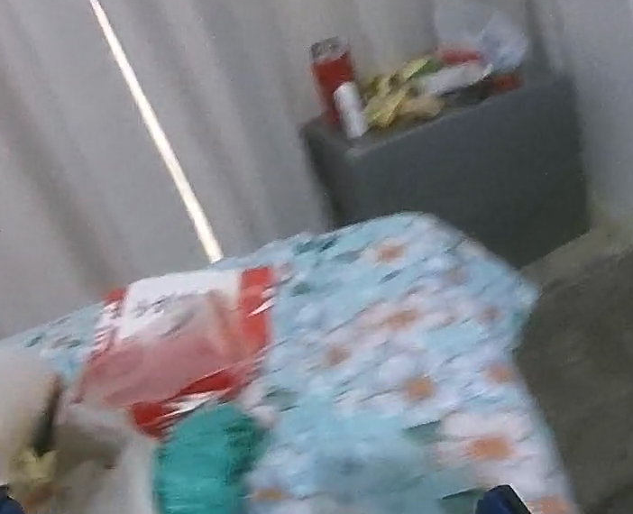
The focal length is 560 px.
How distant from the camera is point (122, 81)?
106.3 cm

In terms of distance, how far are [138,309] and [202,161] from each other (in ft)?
2.475

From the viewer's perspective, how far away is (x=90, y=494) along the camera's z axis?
265mm

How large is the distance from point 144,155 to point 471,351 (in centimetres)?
94.3

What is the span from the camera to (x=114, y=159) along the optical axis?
112.4 centimetres

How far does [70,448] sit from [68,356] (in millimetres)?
255

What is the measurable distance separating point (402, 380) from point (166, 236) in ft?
3.110

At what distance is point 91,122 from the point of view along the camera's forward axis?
3.544ft

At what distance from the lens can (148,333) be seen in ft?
1.433

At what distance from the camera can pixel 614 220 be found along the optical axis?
4.251 feet

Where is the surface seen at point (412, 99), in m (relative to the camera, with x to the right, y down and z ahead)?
(0.201, -0.327, 1.107)

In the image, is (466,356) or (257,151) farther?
(257,151)

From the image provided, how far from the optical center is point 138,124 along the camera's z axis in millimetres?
1110

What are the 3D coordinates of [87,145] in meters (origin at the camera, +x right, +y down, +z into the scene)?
(-0.479, -0.251, 1.099)

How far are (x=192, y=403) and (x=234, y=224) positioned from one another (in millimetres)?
942

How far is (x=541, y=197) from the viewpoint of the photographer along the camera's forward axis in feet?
3.896

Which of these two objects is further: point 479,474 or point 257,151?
point 257,151

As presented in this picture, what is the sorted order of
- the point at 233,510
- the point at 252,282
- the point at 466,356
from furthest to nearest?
the point at 252,282, the point at 466,356, the point at 233,510

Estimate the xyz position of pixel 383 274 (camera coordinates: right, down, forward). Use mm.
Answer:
(59, 15, 486)

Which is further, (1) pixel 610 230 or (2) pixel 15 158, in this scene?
(1) pixel 610 230

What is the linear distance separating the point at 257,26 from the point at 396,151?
391mm

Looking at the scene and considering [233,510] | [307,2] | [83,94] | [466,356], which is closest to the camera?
[233,510]

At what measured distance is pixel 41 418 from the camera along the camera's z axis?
0.327m
